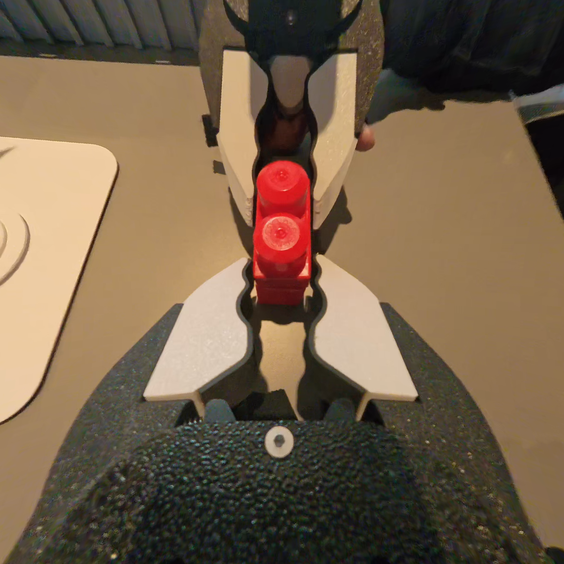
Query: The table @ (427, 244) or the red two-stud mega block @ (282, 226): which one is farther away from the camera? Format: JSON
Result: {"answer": "table"}
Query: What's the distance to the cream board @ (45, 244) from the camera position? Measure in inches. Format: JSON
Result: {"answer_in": 7.2}
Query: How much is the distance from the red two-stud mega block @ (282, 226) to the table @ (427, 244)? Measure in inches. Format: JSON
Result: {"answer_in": 6.1}
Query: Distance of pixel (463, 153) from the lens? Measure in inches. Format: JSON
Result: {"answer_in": 9.5}
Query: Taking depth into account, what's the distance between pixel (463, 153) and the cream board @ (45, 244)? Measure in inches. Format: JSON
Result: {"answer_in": 15.2}
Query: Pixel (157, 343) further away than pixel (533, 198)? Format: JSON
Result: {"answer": false}
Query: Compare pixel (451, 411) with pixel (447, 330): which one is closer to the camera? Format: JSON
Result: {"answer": "pixel (451, 411)"}
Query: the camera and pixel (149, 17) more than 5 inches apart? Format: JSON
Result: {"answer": true}
